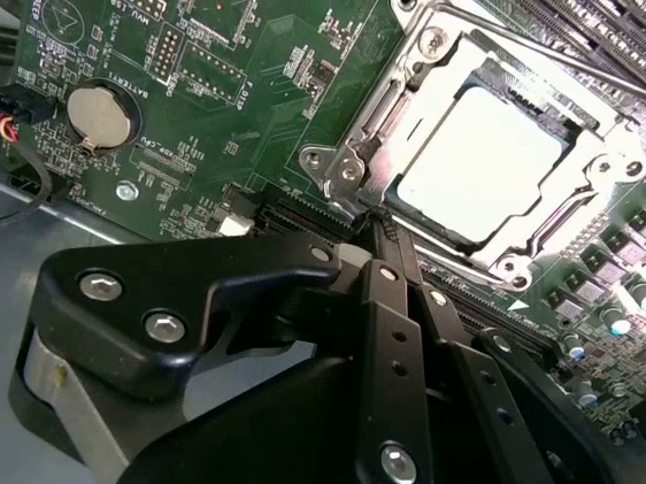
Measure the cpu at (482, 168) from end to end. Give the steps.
Real size ~ 4.4 cm
Opposite edges: (443, 225), (522, 112)
Size in the image = sqrt((522 - 443)**2 + (225 - 112)**2) = 138 px
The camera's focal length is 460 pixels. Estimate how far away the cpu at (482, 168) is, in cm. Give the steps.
Distance = focal length * real size / size in the image = 460 * 4.4 / 138 = 14.7 cm
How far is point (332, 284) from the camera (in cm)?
11.5
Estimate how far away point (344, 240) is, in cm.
17.2
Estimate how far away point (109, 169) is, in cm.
16.3
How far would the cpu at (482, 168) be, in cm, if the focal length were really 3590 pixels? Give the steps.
Distance = focal length * real size / size in the image = 3590 * 4.4 / 138 = 114.5 cm
